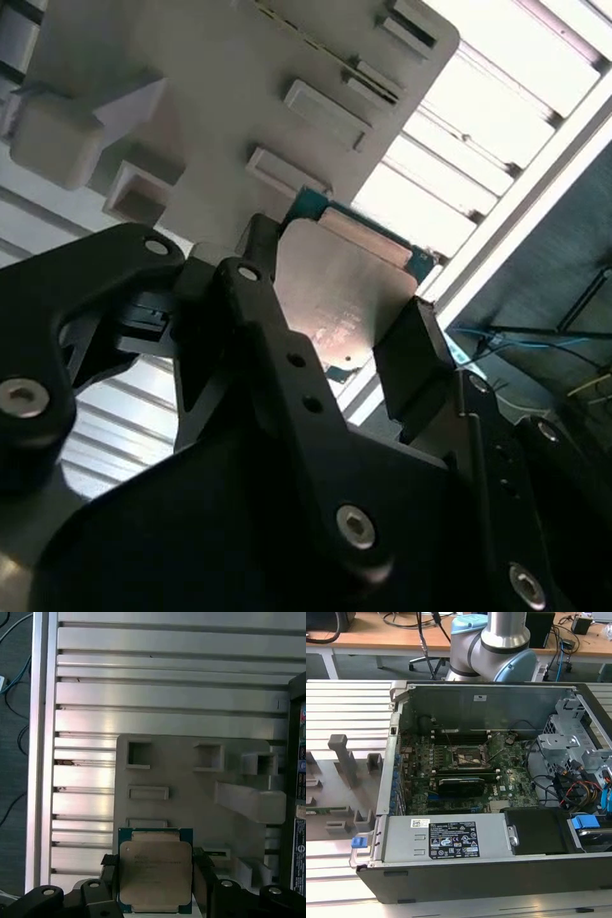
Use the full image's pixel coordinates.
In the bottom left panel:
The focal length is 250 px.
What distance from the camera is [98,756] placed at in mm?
359

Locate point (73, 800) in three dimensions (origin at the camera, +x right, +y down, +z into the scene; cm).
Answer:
(-11.4, 5.1, 35.7)

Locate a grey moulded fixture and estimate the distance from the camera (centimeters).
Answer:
(192, 778), 35.8 centimeters

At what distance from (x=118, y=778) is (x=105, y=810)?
0.051 metres

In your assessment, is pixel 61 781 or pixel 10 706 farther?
pixel 10 706

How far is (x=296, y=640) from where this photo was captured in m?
0.371

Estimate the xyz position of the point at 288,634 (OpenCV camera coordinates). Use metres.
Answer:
(0.195, -0.187, 0.371)

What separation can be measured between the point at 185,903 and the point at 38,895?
0.284 ft

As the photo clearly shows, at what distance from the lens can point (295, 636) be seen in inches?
14.60

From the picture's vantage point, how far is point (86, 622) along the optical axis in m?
0.358

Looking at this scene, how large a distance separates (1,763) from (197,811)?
1102mm

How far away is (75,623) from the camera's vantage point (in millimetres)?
358

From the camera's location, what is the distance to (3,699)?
3.734ft

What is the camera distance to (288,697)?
370 millimetres

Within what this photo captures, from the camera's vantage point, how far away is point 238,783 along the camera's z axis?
0.362 m

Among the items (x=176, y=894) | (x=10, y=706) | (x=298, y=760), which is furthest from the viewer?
(x=10, y=706)

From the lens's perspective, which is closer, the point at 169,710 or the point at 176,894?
the point at 176,894

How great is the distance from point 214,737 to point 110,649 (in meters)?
0.195

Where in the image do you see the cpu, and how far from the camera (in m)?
(156, 875), 0.144 m
